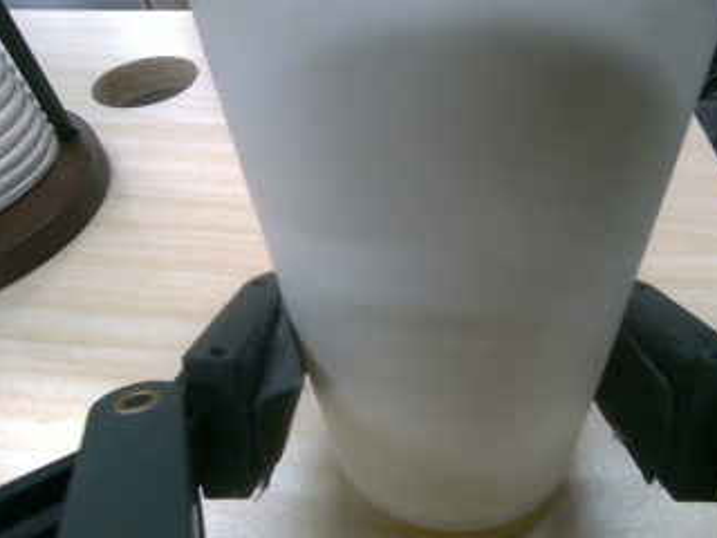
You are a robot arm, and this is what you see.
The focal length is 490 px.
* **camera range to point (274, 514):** 10.8 cm
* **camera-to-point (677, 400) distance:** 6.5 cm
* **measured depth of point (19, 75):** 17.5 cm
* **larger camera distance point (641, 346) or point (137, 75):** point (137, 75)
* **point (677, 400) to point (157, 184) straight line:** 17.7 cm
